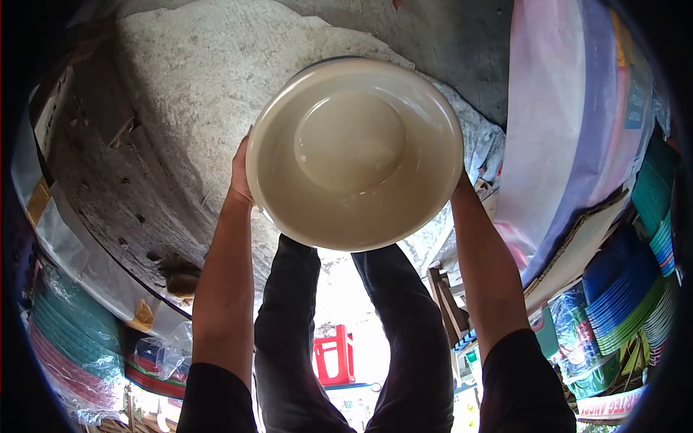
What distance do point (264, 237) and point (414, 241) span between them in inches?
22.28

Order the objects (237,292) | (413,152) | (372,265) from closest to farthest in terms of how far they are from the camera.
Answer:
(237,292) < (413,152) < (372,265)

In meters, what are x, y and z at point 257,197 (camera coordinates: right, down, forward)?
(-0.135, -0.033, 0.312)

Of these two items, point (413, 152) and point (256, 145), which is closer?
point (256, 145)

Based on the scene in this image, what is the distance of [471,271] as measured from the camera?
28.1cm

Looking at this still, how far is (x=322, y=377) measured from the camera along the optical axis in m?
1.419

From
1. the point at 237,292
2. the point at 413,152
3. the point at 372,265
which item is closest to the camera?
the point at 237,292

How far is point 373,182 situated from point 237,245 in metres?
0.314

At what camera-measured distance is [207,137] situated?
18.25 inches

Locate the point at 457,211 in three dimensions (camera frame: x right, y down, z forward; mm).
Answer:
(186, -14, 347)

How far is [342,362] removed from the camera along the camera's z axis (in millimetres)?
1296

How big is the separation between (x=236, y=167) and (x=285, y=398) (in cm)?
39.4

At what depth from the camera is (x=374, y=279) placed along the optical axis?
501mm

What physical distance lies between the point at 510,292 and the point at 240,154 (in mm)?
424

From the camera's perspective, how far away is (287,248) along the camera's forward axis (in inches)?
21.70

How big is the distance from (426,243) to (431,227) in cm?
9.1

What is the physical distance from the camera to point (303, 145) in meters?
0.375

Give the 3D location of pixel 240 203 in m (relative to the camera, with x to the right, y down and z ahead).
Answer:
(-0.159, -0.023, 0.303)

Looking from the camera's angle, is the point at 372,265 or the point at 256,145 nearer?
the point at 256,145

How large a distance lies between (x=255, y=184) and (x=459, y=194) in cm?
32.9

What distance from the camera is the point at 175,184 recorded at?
53.9cm

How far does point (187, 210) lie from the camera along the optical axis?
0.600 meters
